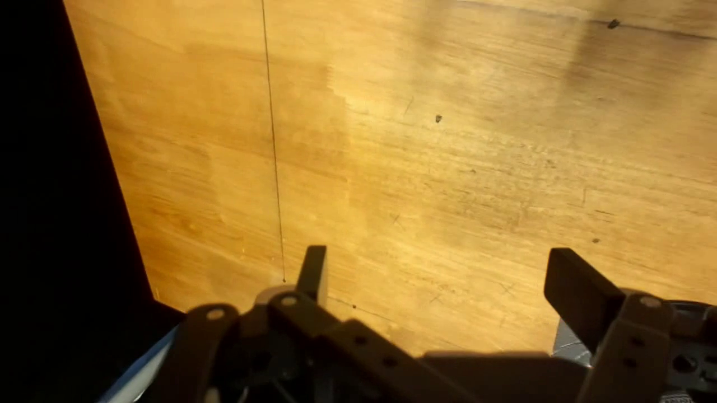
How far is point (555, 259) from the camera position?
152 millimetres

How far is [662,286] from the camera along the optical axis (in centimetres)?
29.7

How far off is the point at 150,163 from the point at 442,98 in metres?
0.349

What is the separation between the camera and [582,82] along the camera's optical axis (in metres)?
0.250

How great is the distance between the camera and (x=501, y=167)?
29.9 cm

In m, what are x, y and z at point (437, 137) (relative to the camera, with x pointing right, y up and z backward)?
(0.057, 0.049, -0.307)

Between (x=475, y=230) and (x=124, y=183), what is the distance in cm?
42.8

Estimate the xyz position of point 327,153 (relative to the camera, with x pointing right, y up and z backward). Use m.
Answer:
(-0.029, 0.044, -0.356)

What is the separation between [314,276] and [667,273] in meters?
0.282

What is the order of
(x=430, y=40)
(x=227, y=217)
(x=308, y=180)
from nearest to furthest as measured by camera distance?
(x=430, y=40) < (x=308, y=180) < (x=227, y=217)

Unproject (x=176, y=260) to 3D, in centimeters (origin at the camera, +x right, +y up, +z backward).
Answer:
(-25.3, -7.8, -56.4)

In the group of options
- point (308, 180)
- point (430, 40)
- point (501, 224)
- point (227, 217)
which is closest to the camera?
point (430, 40)

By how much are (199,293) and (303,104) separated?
37.0cm

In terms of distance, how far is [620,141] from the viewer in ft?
0.850

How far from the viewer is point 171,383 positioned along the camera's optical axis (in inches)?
3.32

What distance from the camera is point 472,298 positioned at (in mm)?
375

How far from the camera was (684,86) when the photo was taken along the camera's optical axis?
0.231 metres

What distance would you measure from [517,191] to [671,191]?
9.2 centimetres

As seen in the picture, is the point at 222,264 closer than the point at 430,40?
No

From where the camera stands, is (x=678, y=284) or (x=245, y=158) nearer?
(x=678, y=284)

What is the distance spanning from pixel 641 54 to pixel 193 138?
376 mm

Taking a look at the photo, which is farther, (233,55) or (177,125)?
(177,125)

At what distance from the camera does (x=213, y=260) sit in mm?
524
